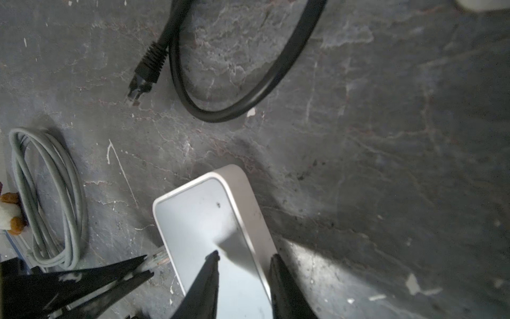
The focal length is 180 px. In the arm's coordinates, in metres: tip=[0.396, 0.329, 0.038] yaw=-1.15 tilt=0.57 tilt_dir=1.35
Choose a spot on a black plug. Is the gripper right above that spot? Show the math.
Black plug: pixel (147, 71)
Where the gripper would land: (243, 261)
Error right in the picture ≈ -0.069 m
Error up in the picture ≈ 0.099 m
Picture right, in the arm's axes = (cos(yaw), sin(yaw)) = (cos(-1.15), sin(-1.15)) = (0.408, -0.913)
Picture up, in the arm's axes = (-sin(yaw), cos(yaw)) = (0.913, 0.408)
Move = error right * picture right + error up * picture up = -0.069 * (0.408, -0.913) + 0.099 * (0.913, 0.408) = (0.062, 0.103) m
Target = tip + move = (0.396, 0.329) + (0.062, 0.103) = (0.458, 0.432) m
Distance to move = sqrt(0.062^2 + 0.103^2) = 0.120 m
Lined up (within 0.02 m)? 0.120 >= 0.02, so no
